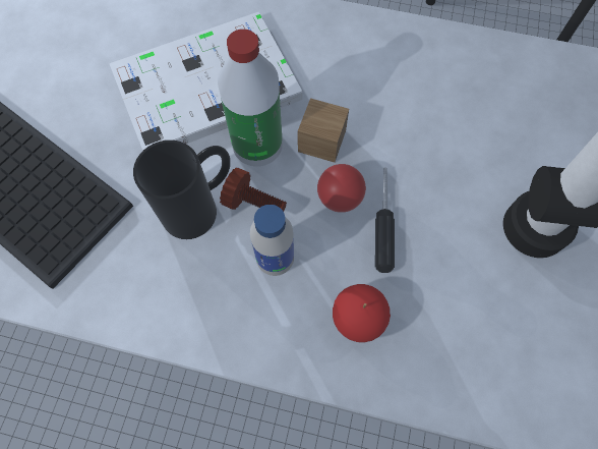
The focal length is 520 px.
How far does the camera sit from the mug seen at column 171, row 177?
0.602 meters

How far does the camera sit from the bolt seen at column 243, row 192?
0.606 meters

How far does the camera sit from the ball seen at column 341, row 187?
0.583 meters

